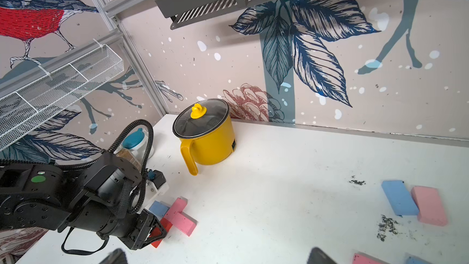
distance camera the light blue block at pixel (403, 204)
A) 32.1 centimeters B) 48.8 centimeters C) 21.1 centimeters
A
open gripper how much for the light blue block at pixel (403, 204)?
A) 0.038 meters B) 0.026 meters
A
